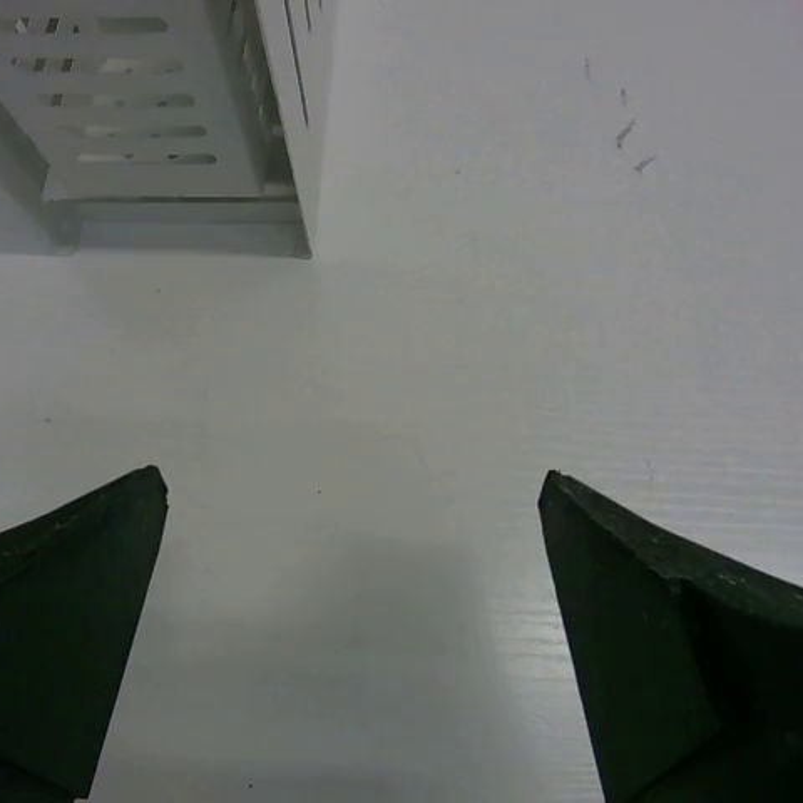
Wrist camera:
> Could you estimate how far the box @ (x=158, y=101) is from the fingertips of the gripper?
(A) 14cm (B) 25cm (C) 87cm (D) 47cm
A
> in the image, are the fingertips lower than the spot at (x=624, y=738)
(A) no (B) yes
A
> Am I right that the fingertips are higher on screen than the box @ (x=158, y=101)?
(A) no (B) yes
A
